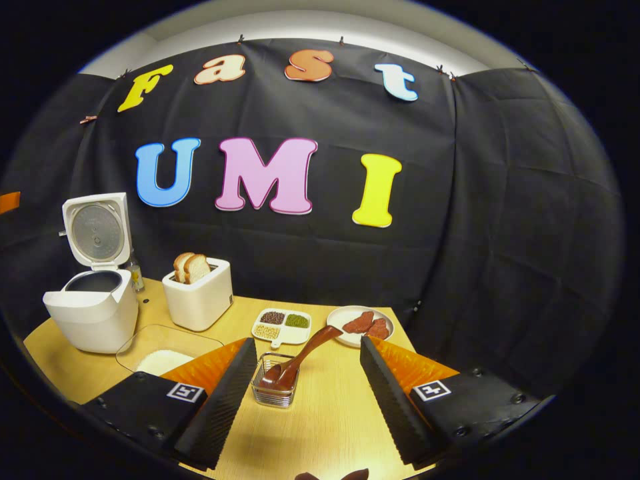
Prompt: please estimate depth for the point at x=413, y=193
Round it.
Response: 75 centimeters.

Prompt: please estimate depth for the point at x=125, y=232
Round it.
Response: 41 centimeters.

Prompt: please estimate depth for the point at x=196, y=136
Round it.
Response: 63 centimeters.

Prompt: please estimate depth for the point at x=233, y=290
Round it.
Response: 76 centimeters.

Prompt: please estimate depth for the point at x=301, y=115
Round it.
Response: 66 centimeters.

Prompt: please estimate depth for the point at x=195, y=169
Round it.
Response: 66 centimeters.

